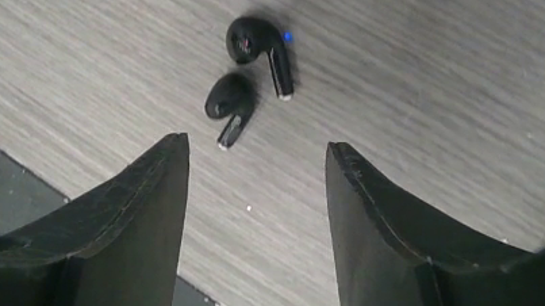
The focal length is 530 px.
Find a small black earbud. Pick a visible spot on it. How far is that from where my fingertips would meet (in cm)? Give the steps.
Where the fingertips would meet: at (254, 158), depth ≈ 14.9 cm
Small black earbud: at (233, 95), depth ≈ 18.1 cm
Ahead = object depth − fingertip depth = 18.1 − 14.9 = 3.2 cm
Right of the fingertips ≈ -0.8 cm
Down from the fingertips ≈ -1.7 cm
Distance = √(ahead² + right² + down²) = √(3.2² + (-0.8)² + (-1.7)²) = 3.7 cm
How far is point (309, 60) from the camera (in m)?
0.176
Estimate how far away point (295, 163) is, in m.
0.193
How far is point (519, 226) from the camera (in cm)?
16.9
